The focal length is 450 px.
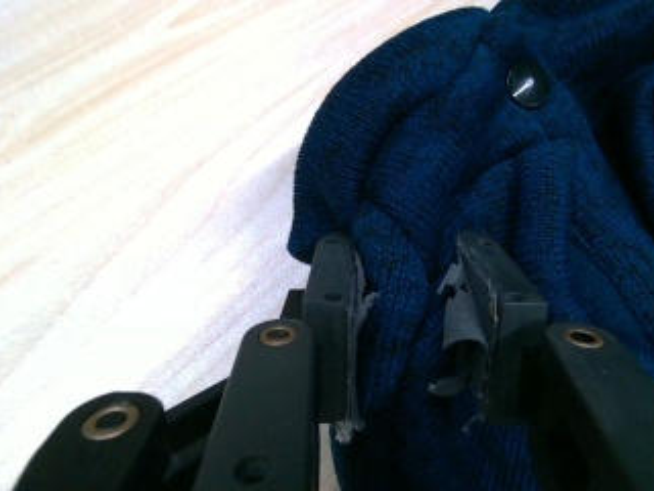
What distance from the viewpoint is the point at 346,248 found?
91 mm

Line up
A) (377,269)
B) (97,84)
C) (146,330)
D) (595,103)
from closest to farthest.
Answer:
(377,269) → (595,103) → (146,330) → (97,84)

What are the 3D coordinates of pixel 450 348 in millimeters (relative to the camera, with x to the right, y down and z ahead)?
(24, 20, 84)

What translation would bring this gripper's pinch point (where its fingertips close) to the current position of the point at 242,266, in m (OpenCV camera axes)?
(-0.046, -0.001, 0.028)

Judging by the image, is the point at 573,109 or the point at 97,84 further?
the point at 97,84

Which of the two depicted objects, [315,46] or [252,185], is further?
[315,46]

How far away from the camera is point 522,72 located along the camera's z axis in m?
0.095

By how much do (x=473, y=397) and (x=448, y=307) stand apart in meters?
0.018

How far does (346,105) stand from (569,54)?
0.182 ft

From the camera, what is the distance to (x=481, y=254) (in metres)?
0.084

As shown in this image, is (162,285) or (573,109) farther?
(162,285)

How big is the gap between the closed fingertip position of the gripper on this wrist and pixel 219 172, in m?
0.076

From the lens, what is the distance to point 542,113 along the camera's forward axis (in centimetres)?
9.5

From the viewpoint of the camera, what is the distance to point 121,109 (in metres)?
0.164

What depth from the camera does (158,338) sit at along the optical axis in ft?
0.432

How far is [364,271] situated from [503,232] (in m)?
0.031

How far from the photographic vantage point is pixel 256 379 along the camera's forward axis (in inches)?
2.45

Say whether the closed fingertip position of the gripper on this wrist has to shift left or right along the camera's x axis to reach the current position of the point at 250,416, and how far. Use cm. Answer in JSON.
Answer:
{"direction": "left", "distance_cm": 2.9}

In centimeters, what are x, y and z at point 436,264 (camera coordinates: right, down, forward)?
(2.3, 0.4, 9.1)

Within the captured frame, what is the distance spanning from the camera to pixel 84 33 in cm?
17.9

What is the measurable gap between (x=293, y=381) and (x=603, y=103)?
4.14 inches

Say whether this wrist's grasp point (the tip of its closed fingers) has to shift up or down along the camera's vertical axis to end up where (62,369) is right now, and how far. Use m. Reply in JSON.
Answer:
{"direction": "down", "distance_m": 0.027}

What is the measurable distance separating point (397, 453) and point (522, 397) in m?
0.027

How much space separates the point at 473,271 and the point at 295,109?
4.16 inches

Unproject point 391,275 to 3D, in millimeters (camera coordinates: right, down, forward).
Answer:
(13, 6, 85)

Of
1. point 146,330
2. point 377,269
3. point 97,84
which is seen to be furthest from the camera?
point 97,84

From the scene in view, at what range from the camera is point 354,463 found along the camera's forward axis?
88mm
